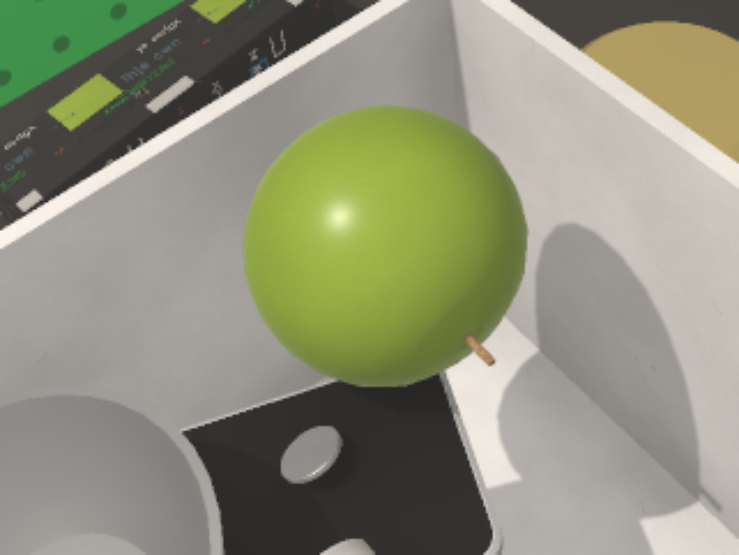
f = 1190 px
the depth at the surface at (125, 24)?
About 77.4 centimetres.

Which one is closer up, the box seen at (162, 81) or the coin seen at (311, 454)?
The coin.

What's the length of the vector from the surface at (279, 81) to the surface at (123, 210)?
About 6.2 centimetres.

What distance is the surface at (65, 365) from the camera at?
About 38.4 centimetres.

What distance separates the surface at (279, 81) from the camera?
About 36.2 centimetres.

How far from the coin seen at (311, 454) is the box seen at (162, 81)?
About 27.2 centimetres.

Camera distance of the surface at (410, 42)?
About 38.9 centimetres.

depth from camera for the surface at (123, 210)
About 35.5 centimetres.

